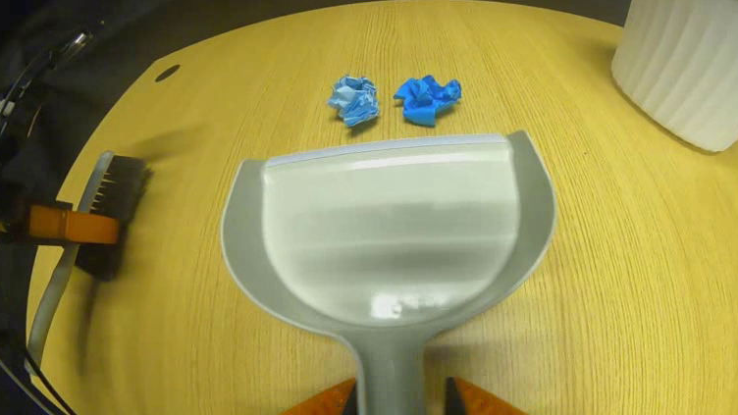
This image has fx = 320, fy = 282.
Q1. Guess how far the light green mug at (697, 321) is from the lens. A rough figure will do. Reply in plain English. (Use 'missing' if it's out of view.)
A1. missing

Q2. Find the dustpan. Give the pixel, then the depth in meters. (Use 'missing' if it's out of view.)
A2. (393, 223), 0.20 metres

